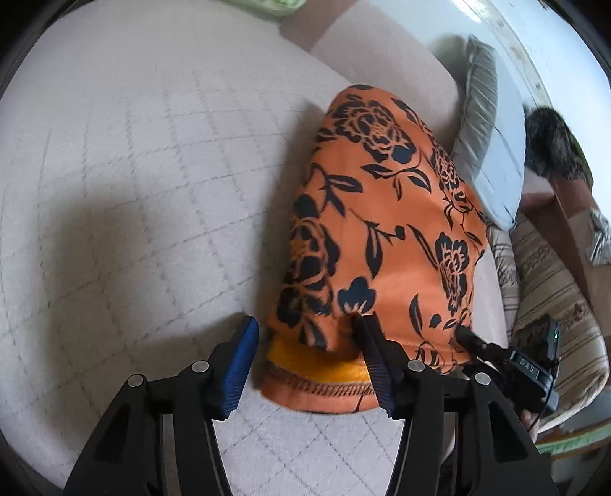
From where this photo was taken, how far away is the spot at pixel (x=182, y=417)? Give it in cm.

5.0 cm

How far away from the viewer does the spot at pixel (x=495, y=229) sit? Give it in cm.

66.8 cm

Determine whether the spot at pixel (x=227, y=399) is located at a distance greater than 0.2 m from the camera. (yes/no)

no

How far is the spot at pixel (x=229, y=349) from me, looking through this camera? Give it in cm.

9.0 cm

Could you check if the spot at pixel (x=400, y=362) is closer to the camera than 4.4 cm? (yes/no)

no

